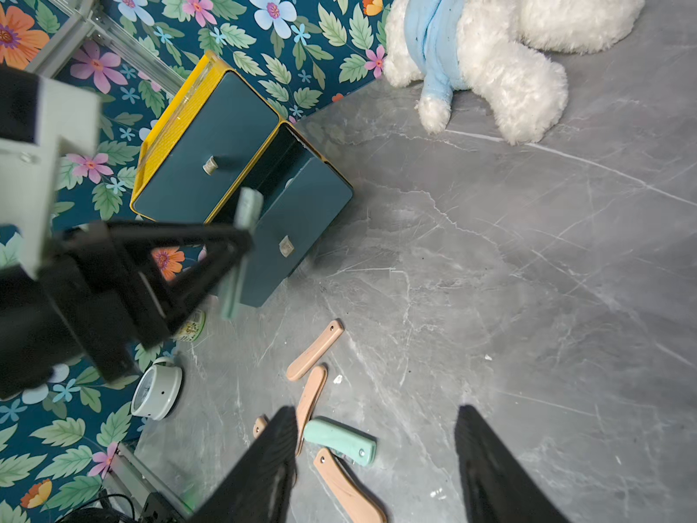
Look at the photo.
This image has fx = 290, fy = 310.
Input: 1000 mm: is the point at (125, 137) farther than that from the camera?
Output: nope
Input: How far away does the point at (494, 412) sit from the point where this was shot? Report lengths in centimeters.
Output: 23.9 cm
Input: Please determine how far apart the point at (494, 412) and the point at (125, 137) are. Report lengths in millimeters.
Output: 843 mm
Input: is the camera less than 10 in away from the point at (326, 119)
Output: nope
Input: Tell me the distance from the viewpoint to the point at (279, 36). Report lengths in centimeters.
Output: 56.8 cm
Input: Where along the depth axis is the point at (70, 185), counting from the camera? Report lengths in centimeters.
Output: 61.5 cm
